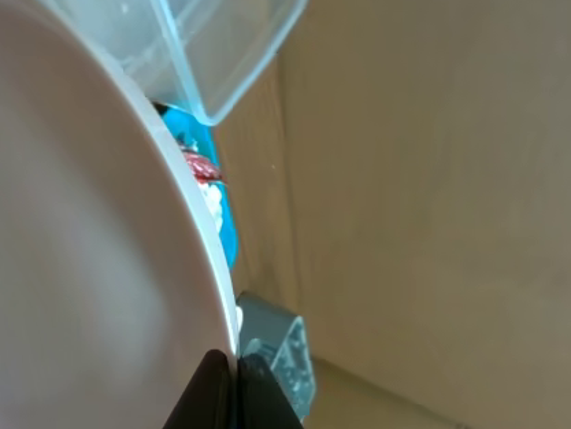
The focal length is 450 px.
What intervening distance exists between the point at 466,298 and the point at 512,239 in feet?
0.609

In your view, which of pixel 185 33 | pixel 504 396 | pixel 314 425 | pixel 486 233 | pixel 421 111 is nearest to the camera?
pixel 185 33

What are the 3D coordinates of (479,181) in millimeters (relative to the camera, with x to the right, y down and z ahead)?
(252, -43, 613)

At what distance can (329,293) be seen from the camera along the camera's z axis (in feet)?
3.392

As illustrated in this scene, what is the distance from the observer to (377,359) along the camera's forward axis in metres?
1.157

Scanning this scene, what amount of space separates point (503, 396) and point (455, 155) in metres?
0.656

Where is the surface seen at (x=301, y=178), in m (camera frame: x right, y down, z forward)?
(0.026, -0.061, 0.780)

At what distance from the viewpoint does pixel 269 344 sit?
713mm

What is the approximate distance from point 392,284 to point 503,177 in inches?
13.84

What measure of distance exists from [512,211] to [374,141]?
20.3 centimetres

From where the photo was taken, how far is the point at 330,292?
3.363 ft

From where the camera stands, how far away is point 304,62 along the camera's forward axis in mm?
600

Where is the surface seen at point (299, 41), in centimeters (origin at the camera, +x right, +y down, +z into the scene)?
(1.6, -22.4, 58.1)

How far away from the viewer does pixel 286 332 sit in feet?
2.374

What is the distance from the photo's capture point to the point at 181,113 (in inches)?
17.61

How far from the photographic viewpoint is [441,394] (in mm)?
1127

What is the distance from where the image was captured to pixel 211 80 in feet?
1.228

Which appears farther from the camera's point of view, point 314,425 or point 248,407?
point 314,425

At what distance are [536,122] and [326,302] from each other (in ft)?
2.143

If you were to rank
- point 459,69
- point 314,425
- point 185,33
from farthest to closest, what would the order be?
point 314,425
point 459,69
point 185,33

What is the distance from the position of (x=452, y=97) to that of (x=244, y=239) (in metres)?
0.349

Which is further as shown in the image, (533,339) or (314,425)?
(314,425)

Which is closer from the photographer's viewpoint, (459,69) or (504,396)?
(459,69)
